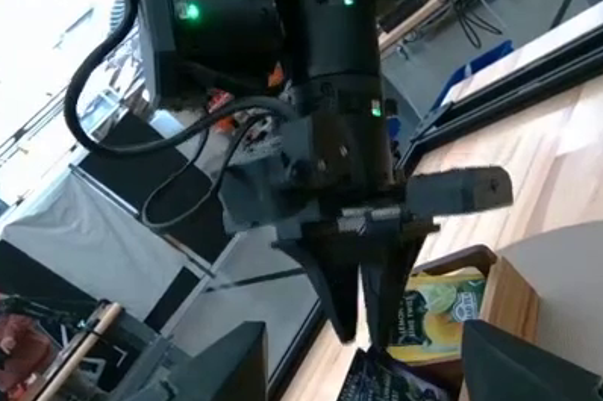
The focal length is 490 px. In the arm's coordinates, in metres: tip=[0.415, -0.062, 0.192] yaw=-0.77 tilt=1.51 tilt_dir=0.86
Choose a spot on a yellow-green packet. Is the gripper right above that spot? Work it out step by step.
Yellow-green packet: at (438, 312)
Where the gripper would land: below the picture
Error right in the picture ≈ -0.023 m
Error up in the picture ≈ 0.209 m
Picture right, in the arm's axes = (cos(yaw), sin(yaw)) = (cos(-0.77), sin(-0.77)) = (0.718, -0.696)
Picture up, in the arm's axes = (-sin(yaw), cos(yaw)) = (0.696, 0.718)
Move = error right × picture right + error up × picture up = -0.023 × (0.718, -0.696) + 0.209 × (0.696, 0.718) = (0.129, 0.166) m
New position = tip + move = (0.415, -0.062) + (0.129, 0.166) = (0.544, 0.104) m
Distance to move = √(0.129² + 0.166²) = 0.210 m
Lined up (within 0.02 m)? 0.210 ≥ 0.02, so no
